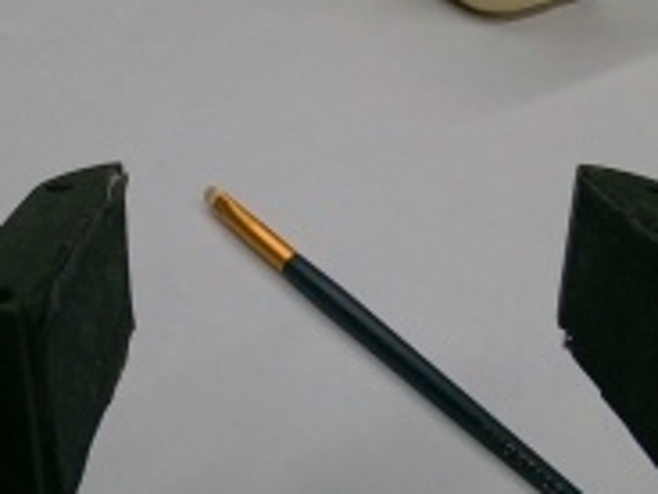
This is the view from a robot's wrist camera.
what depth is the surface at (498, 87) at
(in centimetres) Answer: about 32.2 centimetres
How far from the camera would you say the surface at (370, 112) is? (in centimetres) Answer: about 29.9 centimetres
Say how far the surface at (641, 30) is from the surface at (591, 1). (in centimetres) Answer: about 3.2 centimetres
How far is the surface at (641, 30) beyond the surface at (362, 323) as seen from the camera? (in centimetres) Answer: about 15.8 centimetres
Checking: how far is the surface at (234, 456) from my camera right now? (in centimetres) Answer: about 18.7 centimetres
